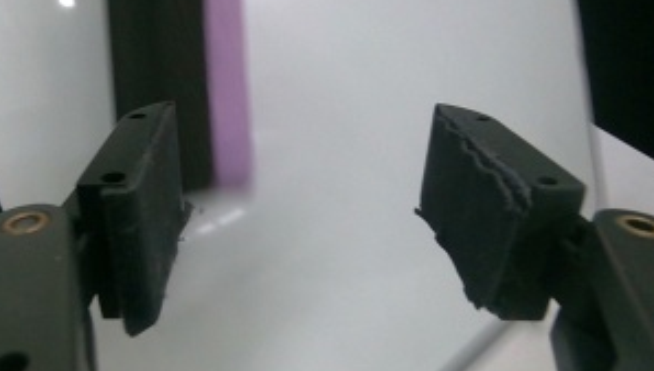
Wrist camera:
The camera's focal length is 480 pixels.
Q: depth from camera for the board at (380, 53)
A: 241 millimeters.
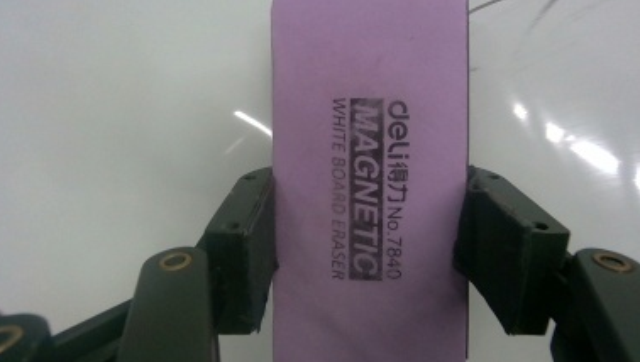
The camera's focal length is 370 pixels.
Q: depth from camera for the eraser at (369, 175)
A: 92 millimeters.
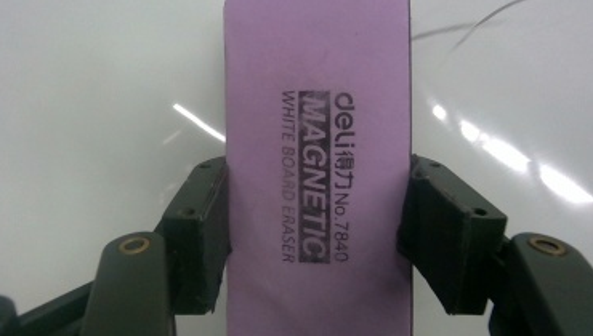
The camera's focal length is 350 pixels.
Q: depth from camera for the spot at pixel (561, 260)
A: 64 millimeters.
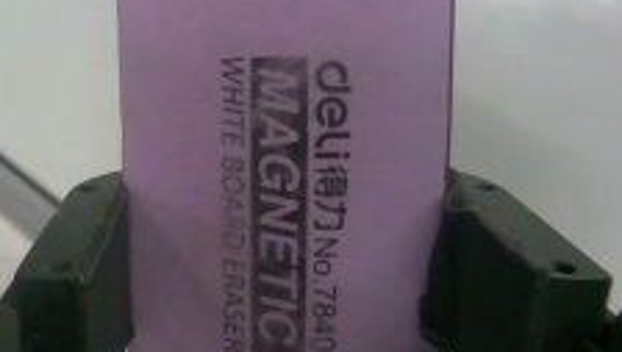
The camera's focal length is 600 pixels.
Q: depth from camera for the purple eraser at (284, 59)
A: 89 millimeters.
